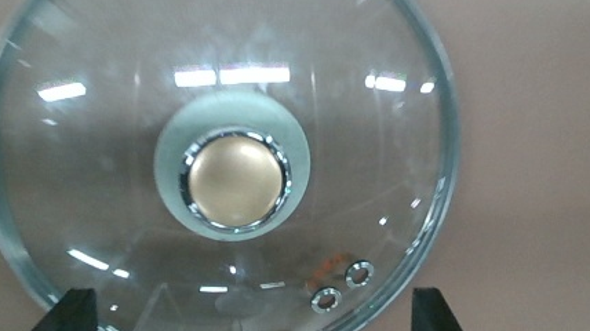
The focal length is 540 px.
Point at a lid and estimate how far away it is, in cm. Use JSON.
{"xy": [219, 109], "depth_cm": 23.6}
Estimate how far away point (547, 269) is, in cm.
30.4
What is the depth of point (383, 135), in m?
0.28
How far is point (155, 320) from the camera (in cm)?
27.6
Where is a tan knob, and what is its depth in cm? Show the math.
Pixel: (235, 178)
Edge pixels: (202, 213), (267, 148)
Size in the image = sqrt((267 - 202)^2 + (213 - 148)^2) = 92 px
Real size: about 3.8 cm
Depth = focal length * real size / size in the image = 540 * 3.8 / 92 = 22.3 cm
